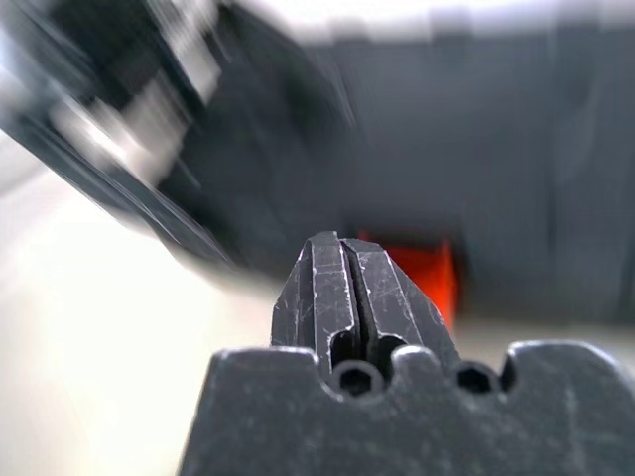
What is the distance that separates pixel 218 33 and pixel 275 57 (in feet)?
0.091

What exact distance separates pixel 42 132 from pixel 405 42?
0.489 feet

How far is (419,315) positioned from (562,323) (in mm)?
121

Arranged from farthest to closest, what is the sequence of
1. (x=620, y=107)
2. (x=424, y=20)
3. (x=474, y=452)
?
(x=424, y=20)
(x=620, y=107)
(x=474, y=452)

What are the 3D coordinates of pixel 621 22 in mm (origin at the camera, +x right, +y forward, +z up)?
(131, 163, 91)

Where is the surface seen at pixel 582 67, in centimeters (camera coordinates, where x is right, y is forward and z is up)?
(11.3, 16.0, 7.0)

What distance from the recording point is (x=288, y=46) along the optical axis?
170mm

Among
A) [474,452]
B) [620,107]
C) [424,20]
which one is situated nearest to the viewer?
[474,452]

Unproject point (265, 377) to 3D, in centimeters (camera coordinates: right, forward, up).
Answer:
(-0.6, 4.8, -1.8)

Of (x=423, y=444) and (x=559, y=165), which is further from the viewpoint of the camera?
(x=559, y=165)

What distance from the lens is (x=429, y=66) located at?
0.169 m

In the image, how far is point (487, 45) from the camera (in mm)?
168

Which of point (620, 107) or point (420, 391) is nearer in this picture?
point (420, 391)

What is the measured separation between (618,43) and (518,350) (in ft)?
0.575

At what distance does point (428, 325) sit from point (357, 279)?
0.016 meters

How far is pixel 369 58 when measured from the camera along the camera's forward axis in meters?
0.171

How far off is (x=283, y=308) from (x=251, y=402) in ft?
0.084

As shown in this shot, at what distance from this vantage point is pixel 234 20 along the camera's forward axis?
0.171 metres

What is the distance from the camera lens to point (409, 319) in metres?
0.065

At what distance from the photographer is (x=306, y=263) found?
7.9 centimetres

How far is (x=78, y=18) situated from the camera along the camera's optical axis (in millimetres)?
117

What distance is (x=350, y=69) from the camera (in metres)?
0.170
